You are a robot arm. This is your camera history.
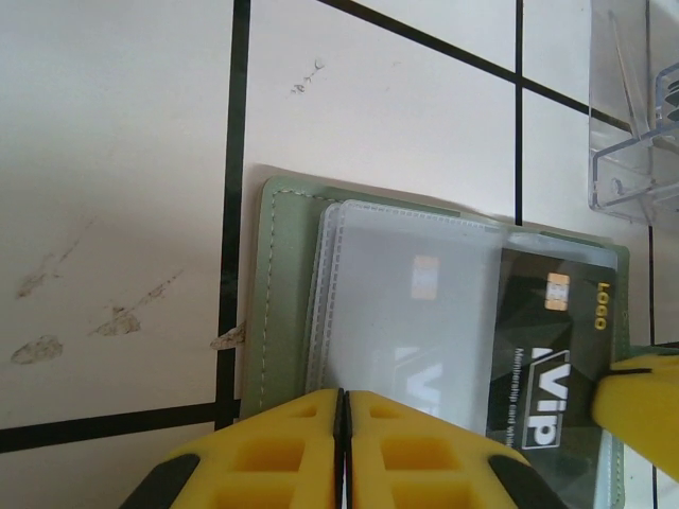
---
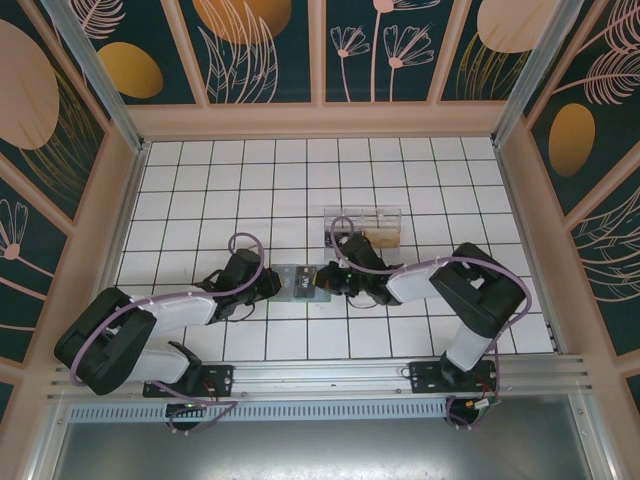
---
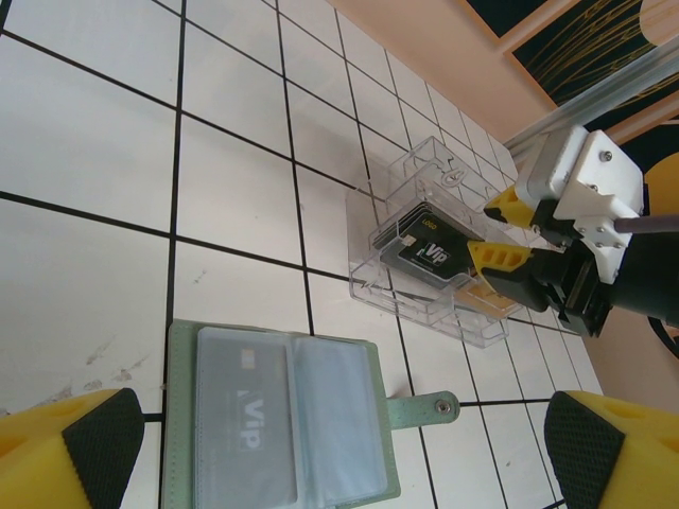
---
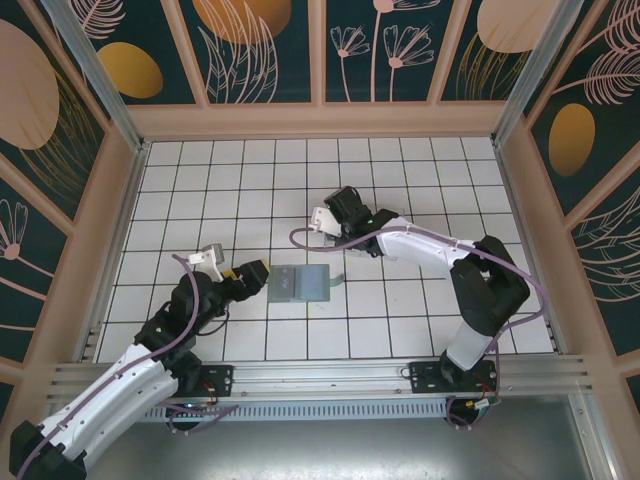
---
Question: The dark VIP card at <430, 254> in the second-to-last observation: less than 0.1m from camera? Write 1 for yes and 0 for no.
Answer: 0

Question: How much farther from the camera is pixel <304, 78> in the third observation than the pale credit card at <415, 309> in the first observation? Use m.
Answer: 0.315m

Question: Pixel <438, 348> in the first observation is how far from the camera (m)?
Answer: 0.108m

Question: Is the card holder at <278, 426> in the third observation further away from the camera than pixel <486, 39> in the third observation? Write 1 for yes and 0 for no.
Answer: 0

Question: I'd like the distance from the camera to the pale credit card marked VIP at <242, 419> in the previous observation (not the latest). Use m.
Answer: 0.219m

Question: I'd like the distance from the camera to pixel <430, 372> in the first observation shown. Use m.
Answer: 0.106m

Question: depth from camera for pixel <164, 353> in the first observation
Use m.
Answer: 0.083m

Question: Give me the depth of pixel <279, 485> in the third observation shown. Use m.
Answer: 0.217m

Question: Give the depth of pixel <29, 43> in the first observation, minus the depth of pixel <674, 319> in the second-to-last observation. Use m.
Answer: -0.157m

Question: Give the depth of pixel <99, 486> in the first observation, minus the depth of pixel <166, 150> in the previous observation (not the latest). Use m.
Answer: -0.190m

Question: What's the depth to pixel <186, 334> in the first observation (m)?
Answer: 0.085m

